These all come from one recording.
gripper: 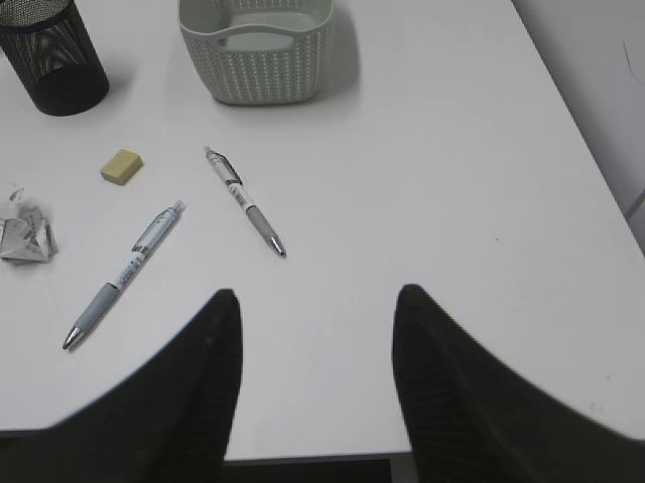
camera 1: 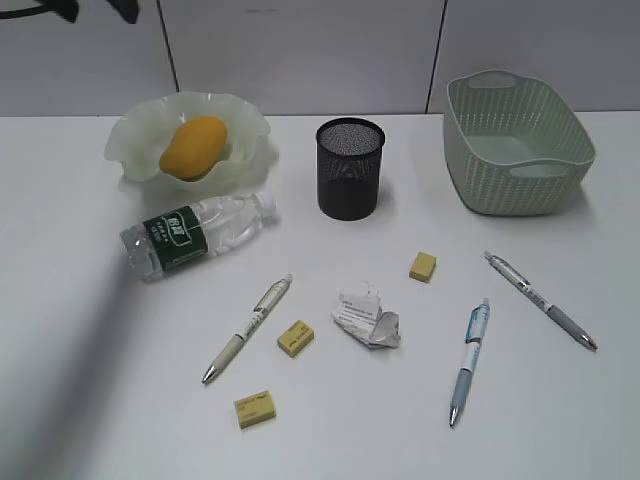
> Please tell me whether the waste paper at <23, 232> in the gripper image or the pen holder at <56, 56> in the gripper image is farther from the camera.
pen holder
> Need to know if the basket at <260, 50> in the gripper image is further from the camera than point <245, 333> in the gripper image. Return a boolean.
True
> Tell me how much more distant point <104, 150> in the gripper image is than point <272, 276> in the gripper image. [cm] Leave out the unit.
8.8
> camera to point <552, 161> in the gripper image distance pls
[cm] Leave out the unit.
46.0
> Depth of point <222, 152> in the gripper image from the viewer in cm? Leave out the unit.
47.5
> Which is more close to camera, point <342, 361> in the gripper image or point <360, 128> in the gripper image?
point <342, 361> in the gripper image
